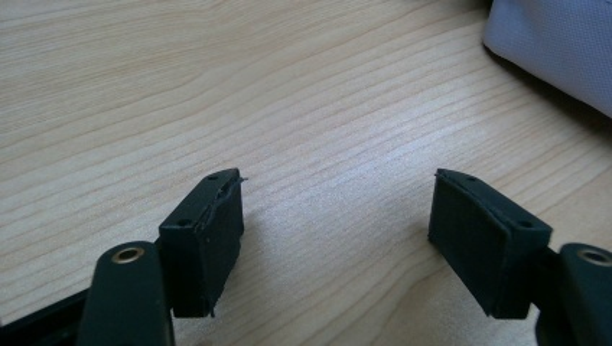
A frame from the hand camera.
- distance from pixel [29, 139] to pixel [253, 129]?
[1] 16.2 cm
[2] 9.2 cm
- 2
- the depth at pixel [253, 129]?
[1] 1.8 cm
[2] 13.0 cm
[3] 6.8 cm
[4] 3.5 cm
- 2
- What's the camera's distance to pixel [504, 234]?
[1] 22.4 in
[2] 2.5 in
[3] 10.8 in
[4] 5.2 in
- 2
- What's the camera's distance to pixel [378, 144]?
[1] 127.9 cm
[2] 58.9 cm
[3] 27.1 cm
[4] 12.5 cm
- 4
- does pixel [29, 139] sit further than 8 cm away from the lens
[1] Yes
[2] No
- 1
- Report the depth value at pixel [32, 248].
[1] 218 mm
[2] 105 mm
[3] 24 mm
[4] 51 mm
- 2
